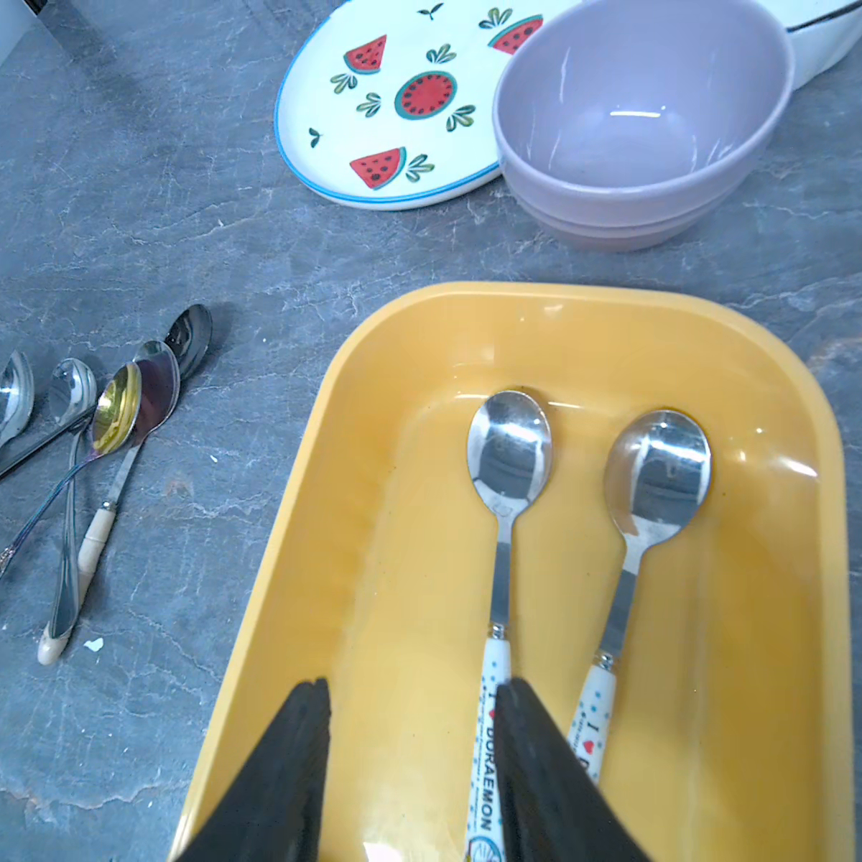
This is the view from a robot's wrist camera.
[request] In the gripper frame, how far must I translate up or down so I'm aligned with the plate at pixel (383, 103)?
[A] down: 127 millimeters [B] up: 127 millimeters
[reply] [B] up: 127 millimeters
[request] In the camera's picture, would you move the gripper up or down to point at the lilac bowl at pixel (641, 94)?
[A] up [B] down
[reply] [A] up
[request] Give me the side offset to the plate at pixel (383, 103), measured from the fingertips.
[A] right: 21 millimeters [B] left: 21 millimeters
[reply] [B] left: 21 millimeters
[request] The steel spoon at pixel (661, 453): left or right of the hand?
[A] right [B] left
[reply] [A] right
